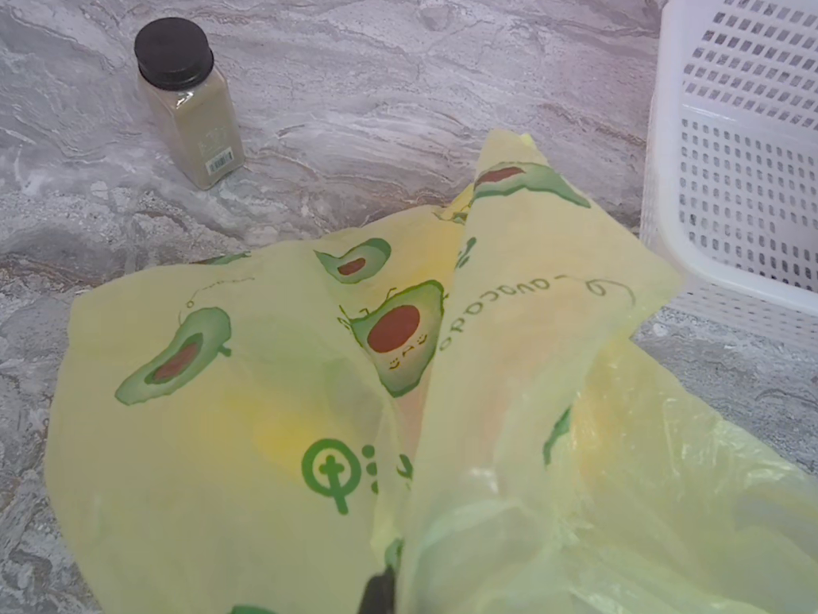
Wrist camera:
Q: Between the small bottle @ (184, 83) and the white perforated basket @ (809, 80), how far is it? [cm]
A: 48.7
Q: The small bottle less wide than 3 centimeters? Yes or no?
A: no
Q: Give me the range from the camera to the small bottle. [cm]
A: 32.0
